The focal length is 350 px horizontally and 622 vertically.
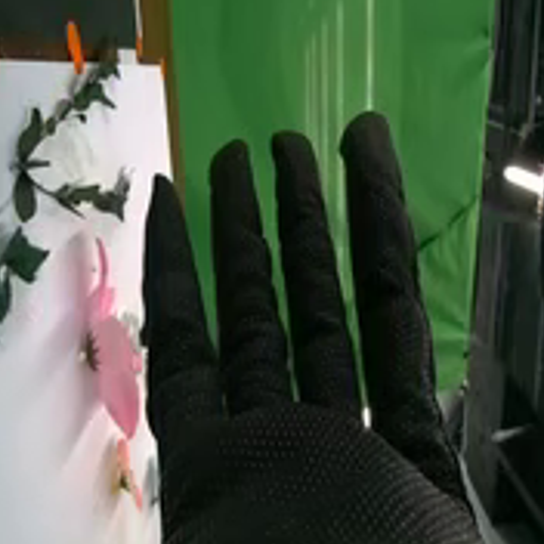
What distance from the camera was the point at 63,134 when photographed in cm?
24.8

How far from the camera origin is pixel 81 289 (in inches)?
10.26

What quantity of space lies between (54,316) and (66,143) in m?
0.07

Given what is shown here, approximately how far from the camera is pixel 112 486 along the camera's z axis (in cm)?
29.7

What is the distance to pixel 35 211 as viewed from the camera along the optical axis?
8.57 inches

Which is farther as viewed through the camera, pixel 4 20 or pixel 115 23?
pixel 115 23

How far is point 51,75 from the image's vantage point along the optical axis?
0.24m

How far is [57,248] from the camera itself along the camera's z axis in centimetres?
23.6

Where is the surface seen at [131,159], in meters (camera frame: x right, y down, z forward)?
(-0.139, -0.063, 0.355)

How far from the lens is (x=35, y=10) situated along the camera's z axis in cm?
22.6

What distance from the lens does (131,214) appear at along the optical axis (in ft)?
1.14

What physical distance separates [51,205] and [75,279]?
0.04 metres

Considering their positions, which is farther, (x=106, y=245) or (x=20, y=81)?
(x=106, y=245)

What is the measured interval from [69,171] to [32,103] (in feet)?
0.12

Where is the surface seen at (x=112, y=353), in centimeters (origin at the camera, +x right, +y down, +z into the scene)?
(-11.1, 3.2, 25.2)

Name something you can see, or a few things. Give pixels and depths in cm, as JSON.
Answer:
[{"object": "pink flower", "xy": [115, 366], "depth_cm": 25.2}]

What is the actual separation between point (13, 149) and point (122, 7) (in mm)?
181
